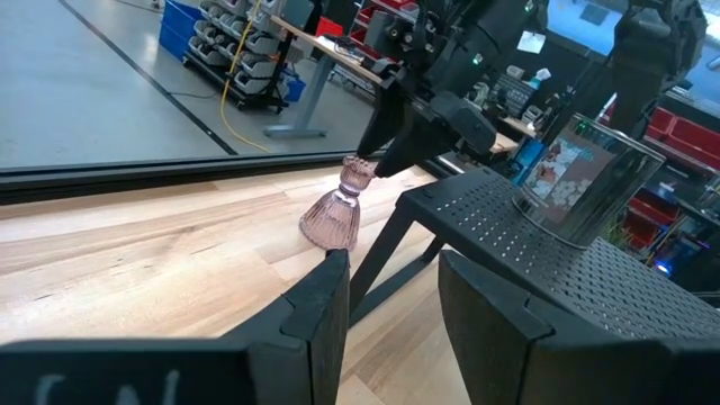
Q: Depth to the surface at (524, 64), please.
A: Looking through the camera, the surface at (524, 64) is about 3.91 m away.
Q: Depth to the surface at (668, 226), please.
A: Looking through the camera, the surface at (668, 226) is about 3.46 m away.
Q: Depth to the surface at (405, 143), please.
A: Looking through the camera, the surface at (405, 143) is about 0.33 m away.
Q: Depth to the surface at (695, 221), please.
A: Looking through the camera, the surface at (695, 221) is about 3.33 m away.
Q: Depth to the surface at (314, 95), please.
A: Looking through the camera, the surface at (314, 95) is about 3.12 m away.
